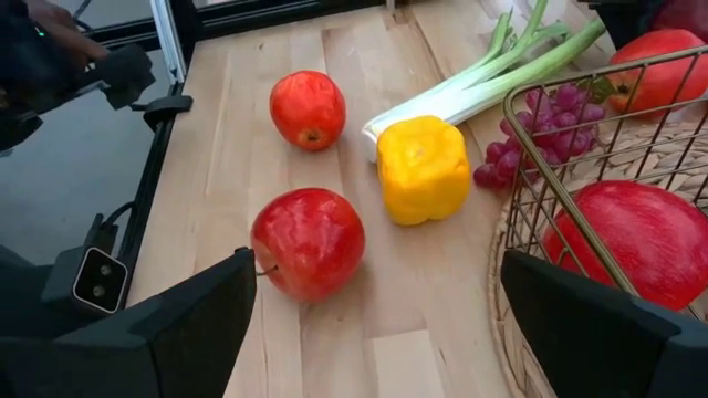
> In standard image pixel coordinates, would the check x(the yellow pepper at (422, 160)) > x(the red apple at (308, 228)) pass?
yes
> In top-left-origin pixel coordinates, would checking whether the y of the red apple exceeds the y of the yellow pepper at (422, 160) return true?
yes
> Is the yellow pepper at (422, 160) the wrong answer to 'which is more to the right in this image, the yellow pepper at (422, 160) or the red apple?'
no
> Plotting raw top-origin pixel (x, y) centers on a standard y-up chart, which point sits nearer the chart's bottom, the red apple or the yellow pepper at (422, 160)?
the yellow pepper
